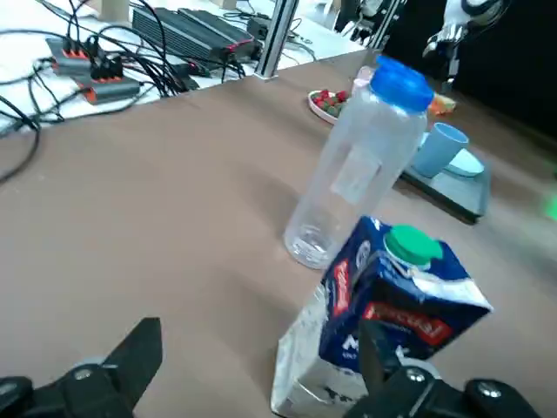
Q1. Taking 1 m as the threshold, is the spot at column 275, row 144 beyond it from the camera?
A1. no

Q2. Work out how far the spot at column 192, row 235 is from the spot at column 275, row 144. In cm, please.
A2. about 31.1 cm

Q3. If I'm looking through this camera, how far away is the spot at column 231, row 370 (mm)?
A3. about 315 mm

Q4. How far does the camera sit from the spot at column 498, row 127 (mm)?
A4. about 1399 mm

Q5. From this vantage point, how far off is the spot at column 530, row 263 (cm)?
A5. about 64.8 cm

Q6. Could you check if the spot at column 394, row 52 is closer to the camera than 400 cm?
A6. yes

